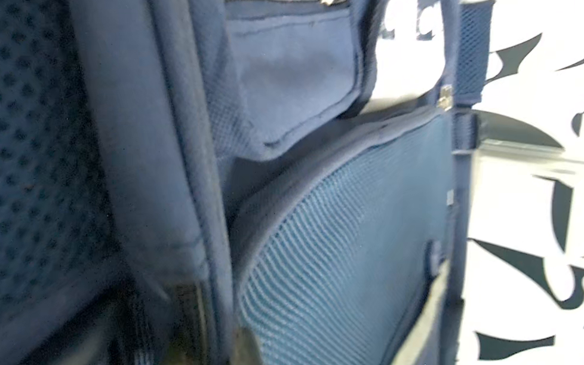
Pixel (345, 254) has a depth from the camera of 162 mm.
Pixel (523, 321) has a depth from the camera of 779 mm.
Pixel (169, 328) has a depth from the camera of 87 mm.
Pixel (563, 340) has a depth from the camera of 756 mm.
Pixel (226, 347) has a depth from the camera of 88 mm.
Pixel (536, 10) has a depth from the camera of 478 mm.
